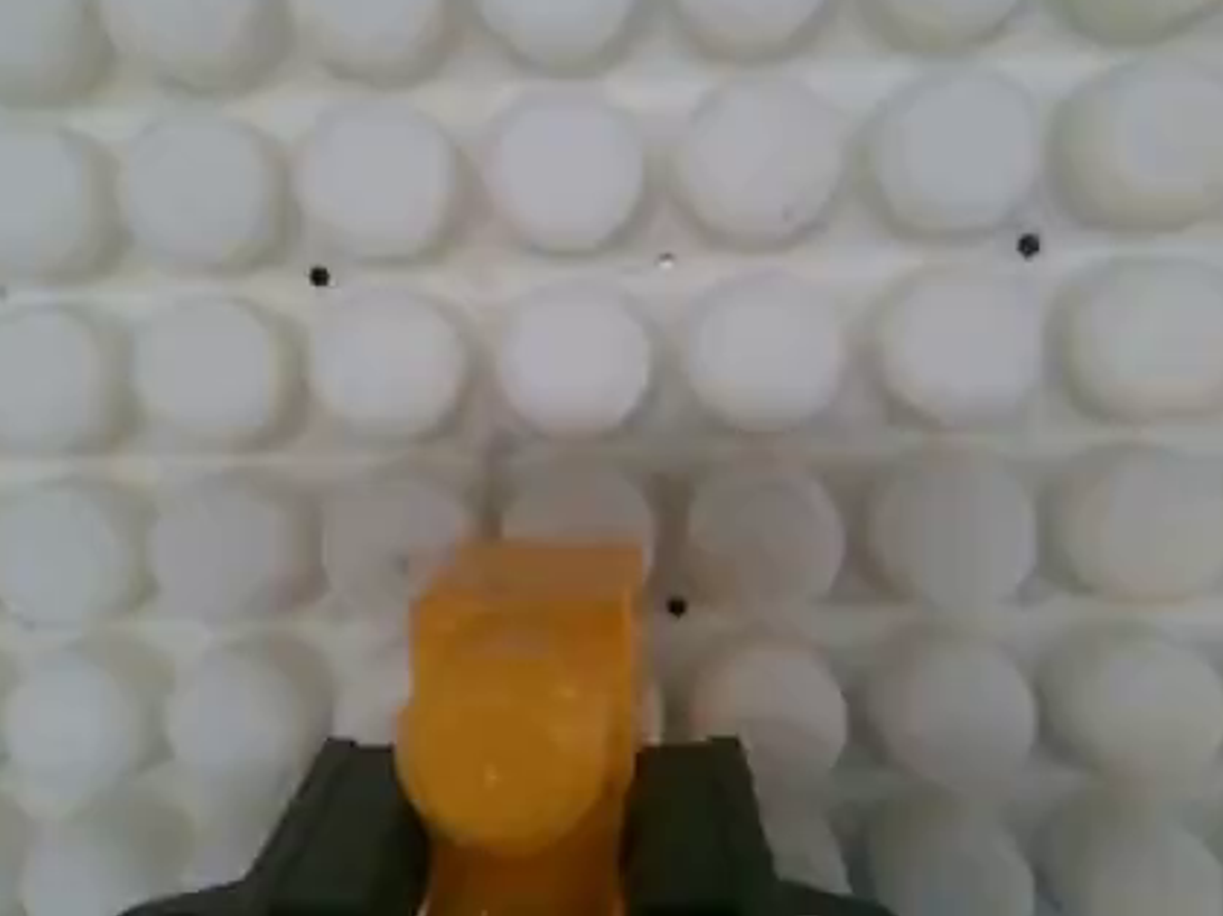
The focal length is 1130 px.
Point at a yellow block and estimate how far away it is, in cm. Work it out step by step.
Location: (518, 792)
Edges: (416, 808), (626, 816)
Apparent size = sqrt((626 - 416)**2 + (816 - 808)**2) = 210 px
Physical size ~ 2.3 cm
Depth = focal length * physical size / apparent size = 1130 * 2.3 / 210 = 12.4 cm
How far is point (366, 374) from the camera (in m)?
0.192
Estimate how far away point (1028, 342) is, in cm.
18.2
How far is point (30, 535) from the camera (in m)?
0.201
